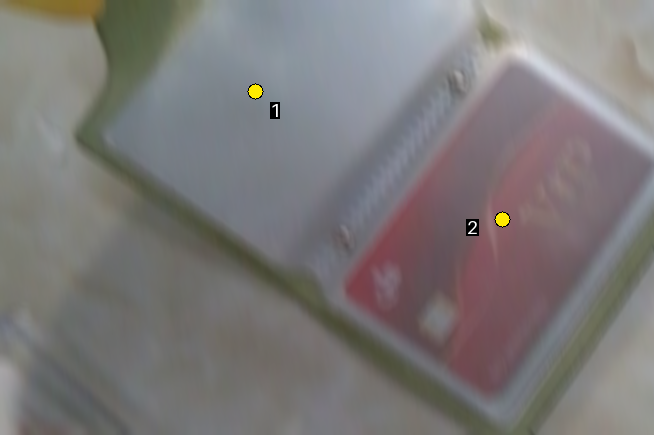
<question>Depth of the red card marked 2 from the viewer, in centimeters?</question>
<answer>19.4 centimeters.</answer>
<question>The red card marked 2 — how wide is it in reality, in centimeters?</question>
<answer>5.6 centimeters.</answer>
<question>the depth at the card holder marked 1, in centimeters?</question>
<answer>19.0 centimeters.</answer>
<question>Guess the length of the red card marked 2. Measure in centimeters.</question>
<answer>8.6 centimeters.</answer>
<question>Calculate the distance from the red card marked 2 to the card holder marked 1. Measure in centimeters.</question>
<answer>7.9 centimeters.</answer>
